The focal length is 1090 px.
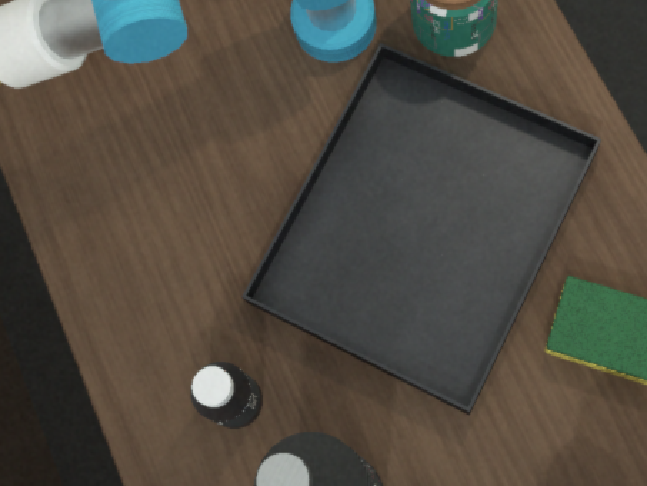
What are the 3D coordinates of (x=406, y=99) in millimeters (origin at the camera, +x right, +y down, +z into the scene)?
(76, -131, 994)

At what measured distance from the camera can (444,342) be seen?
93.2cm

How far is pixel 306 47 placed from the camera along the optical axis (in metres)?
1.004

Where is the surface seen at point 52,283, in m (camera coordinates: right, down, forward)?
(-0.244, 0.036, 0.993)

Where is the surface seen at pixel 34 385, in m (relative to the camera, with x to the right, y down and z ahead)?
(-0.424, 0.209, 1.629)

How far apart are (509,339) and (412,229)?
128 mm

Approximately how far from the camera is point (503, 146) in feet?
3.187

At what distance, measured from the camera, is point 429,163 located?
38.41 inches

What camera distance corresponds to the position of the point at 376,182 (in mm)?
977

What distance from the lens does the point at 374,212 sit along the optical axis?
970mm

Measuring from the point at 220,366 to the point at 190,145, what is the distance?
0.774 ft

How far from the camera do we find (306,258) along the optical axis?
38.06 inches

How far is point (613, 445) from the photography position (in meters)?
0.896

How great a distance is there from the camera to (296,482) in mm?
623
